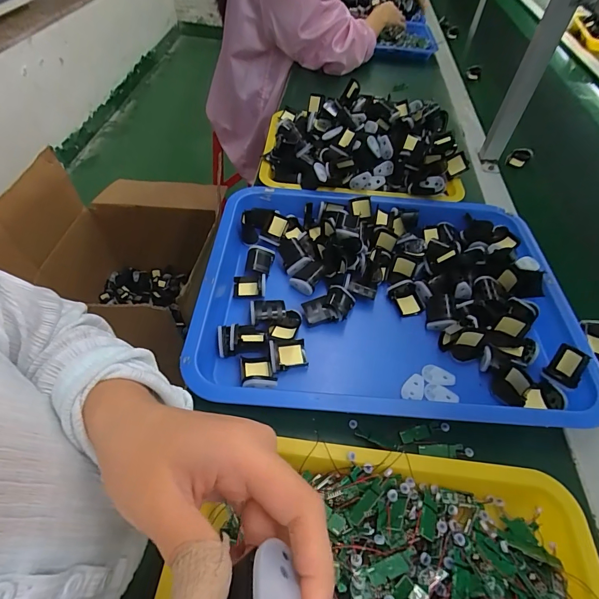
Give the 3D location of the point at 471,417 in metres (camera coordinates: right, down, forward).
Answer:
(0.162, 0.111, 0.344)

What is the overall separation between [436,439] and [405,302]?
17.3 cm

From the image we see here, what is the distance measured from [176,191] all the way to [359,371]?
98.3 centimetres

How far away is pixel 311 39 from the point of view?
0.89m

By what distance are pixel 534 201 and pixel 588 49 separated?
76.6 centimetres

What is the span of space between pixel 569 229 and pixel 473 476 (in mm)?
758

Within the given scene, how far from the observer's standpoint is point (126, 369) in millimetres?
224

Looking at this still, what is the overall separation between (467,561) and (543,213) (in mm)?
791

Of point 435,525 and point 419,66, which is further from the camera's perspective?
point 419,66

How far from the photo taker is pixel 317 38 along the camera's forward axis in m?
0.87

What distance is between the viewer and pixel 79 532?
19.7 centimetres

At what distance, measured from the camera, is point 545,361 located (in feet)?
1.38

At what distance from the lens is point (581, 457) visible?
35.9 cm

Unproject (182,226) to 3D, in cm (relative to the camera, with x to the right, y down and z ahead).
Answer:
(-37.7, -23.4, 117.3)

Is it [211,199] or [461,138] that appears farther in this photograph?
[211,199]

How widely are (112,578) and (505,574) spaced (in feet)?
0.93

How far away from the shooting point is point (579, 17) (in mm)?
1247

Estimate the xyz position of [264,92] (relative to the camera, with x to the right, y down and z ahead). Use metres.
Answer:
(-0.102, -0.602, 1.063)

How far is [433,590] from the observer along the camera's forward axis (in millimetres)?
264

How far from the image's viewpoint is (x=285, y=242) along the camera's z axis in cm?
50.8

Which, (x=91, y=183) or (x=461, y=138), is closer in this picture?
(x=461, y=138)

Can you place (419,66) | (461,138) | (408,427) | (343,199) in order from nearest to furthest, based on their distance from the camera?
(408,427) → (343,199) → (461,138) → (419,66)

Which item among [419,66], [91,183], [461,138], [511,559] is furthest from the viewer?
[91,183]
